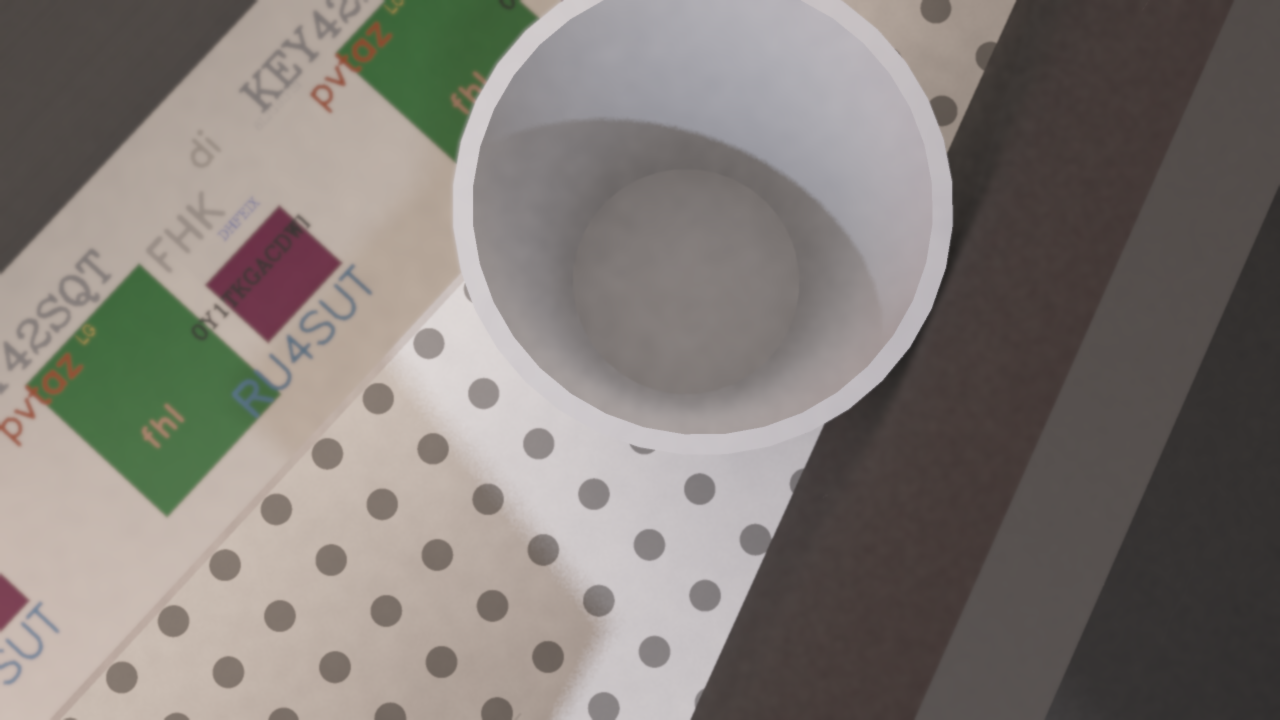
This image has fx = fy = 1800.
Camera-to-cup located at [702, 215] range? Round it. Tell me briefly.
Looks like 37cm.

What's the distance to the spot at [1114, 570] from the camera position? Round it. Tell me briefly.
About 37cm from the camera.

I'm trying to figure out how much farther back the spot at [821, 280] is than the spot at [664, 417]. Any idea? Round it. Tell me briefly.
Roughly 5cm.

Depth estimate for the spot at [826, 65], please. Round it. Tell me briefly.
Depth: 29cm.

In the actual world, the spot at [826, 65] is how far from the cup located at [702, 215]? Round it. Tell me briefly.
About 9cm.

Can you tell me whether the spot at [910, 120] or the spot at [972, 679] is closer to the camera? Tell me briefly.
That's the spot at [972, 679].

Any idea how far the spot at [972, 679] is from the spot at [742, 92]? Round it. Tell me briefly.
I'd say 19cm.

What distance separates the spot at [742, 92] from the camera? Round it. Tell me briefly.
I'd estimate 32cm.

